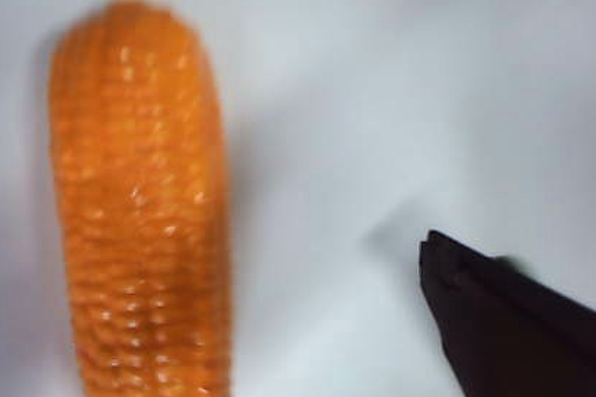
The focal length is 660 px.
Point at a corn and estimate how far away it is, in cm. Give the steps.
Location: (133, 106)
Opposite edges: (64, 245), (226, 227)
Span in pixels = sqrt((226 - 64)**2 + (245 - 227)**2) = 163 px
Real span ~ 4.4 cm
Distance from the camera = focal length * real span / span in pixels = 660 * 4.4 / 163 = 17.8 cm
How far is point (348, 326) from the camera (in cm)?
22.2
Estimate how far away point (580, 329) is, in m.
0.083
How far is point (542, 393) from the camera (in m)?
0.076
